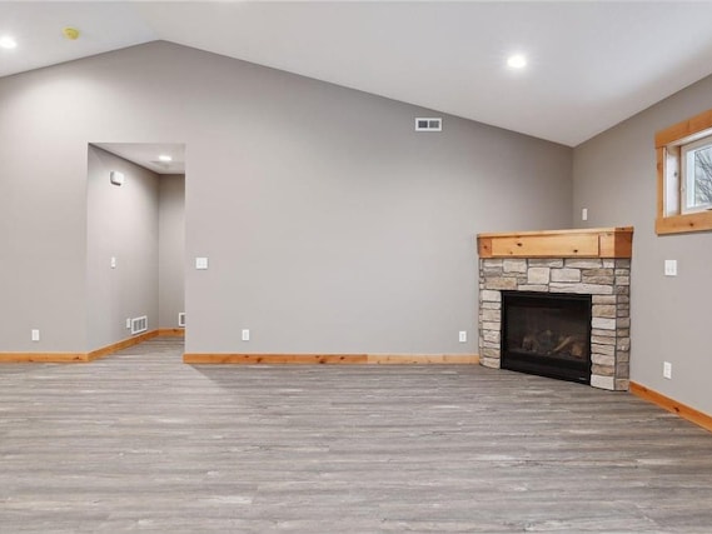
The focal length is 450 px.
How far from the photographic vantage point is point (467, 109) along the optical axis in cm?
494

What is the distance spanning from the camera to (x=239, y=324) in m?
5.19

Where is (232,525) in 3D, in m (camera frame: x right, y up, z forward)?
(-0.55, -1.15, 1.99)

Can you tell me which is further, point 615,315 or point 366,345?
point 366,345

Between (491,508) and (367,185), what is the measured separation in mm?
3776

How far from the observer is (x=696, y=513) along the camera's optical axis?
208cm

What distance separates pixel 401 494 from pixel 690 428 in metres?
2.32

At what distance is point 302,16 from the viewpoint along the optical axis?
3906 millimetres

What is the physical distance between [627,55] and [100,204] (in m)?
5.60

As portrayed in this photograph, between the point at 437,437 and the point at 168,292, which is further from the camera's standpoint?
the point at 168,292

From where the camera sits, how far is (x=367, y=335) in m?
5.21

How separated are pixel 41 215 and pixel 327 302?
3.42 meters

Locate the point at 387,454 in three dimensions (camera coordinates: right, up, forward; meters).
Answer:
(0.19, -1.13, 2.70)

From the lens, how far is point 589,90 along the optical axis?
3.90 metres

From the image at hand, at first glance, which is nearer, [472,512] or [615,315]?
[472,512]

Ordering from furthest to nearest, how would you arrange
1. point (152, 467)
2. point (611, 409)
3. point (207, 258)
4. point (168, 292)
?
point (168, 292) > point (207, 258) > point (611, 409) > point (152, 467)

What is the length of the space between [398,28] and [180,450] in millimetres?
3551

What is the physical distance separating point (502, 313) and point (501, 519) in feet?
10.5

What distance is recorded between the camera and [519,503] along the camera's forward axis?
217 cm

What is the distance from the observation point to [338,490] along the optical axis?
7.48ft

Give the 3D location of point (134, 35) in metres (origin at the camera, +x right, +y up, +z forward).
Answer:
(-2.42, 2.53, 4.90)

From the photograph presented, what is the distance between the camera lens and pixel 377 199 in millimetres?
5221

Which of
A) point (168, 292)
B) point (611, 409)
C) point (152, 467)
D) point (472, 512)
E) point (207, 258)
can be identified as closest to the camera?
point (472, 512)
